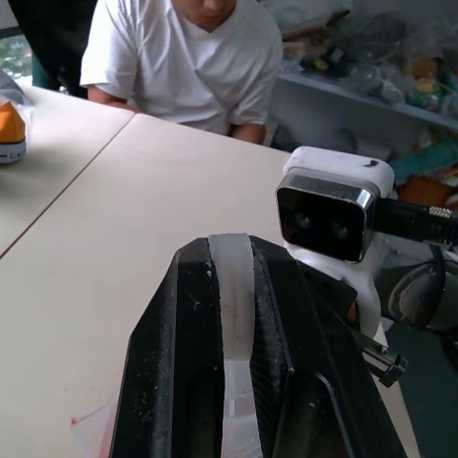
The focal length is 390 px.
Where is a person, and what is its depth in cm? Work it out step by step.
Pixel: (183, 47)
Opposite edges: (91, 26), (278, 70)
Apparent span = sqrt((278 - 91)**2 + (70 - 26)**2) = 192 px
True span ~ 45.9 cm
Depth = focal length * true span / apparent span = 390 * 45.9 / 192 = 93.2 cm
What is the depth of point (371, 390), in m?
0.059
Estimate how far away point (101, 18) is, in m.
0.872
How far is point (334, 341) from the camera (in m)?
0.064
